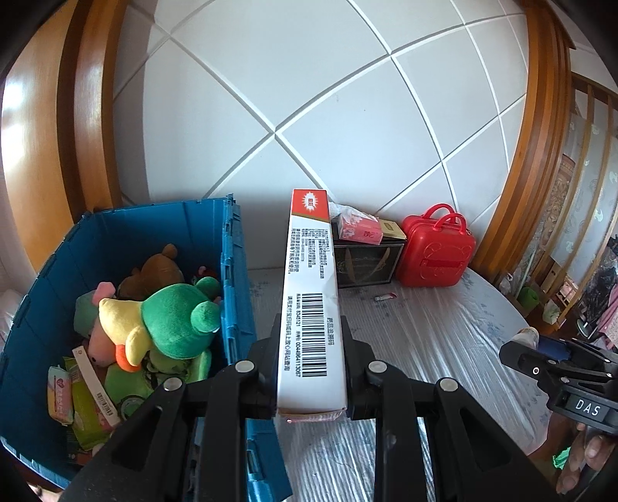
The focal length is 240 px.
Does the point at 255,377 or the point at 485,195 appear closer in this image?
the point at 255,377

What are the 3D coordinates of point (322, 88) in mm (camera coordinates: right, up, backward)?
(37, 448, -496)

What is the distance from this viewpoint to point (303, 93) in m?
0.496

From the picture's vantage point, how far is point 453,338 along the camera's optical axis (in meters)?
0.617

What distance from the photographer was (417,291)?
0.782 meters

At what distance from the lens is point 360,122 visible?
0.576 metres

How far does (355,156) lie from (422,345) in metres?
0.582

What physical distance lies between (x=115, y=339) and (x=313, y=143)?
621mm

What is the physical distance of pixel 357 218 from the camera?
2.055 feet

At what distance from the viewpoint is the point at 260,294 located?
0.688 metres

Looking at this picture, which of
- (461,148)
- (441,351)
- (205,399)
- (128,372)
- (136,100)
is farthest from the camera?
(461,148)

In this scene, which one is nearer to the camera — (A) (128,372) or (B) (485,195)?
(A) (128,372)

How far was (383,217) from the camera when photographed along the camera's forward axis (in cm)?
79.8

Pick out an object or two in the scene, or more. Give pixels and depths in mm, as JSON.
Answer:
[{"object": "long box", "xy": [311, 309], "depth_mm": 92}]

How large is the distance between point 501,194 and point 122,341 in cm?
146.3

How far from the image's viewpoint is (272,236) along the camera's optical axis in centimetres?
73.0

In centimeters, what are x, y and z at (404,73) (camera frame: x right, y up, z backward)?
(28.6, 55.6, -49.3)

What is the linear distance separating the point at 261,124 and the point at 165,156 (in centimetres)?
26.7
